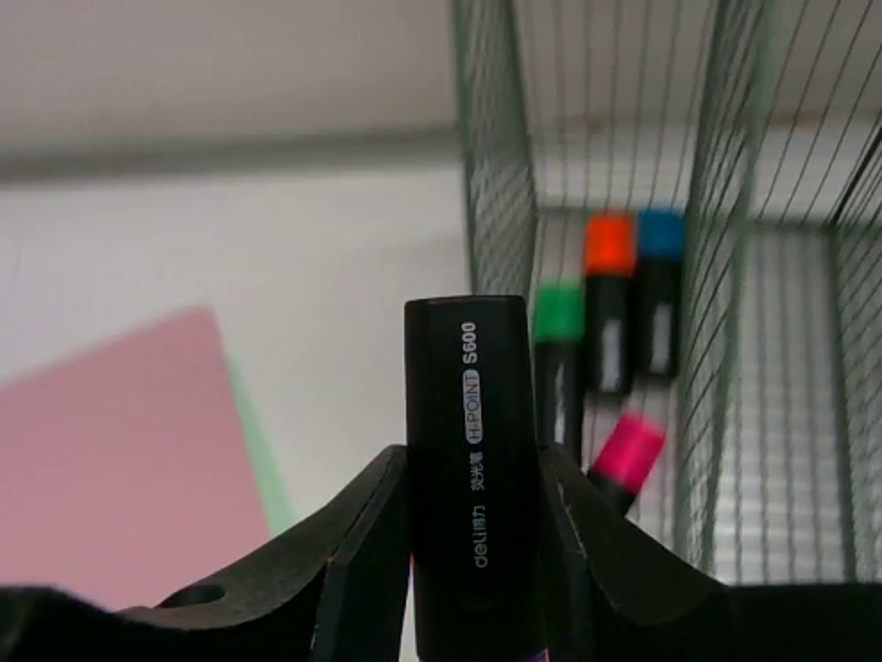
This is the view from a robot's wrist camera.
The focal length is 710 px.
Query: Starting from the centre of the picture, which direction leads away from the blue cap at pixel [661, 224], left or right?
Result: left
Query: Suppose the blue cap at pixel [661, 224] stays put and the gripper edges right from the camera's view. Does the gap between them shrink?
Result: yes
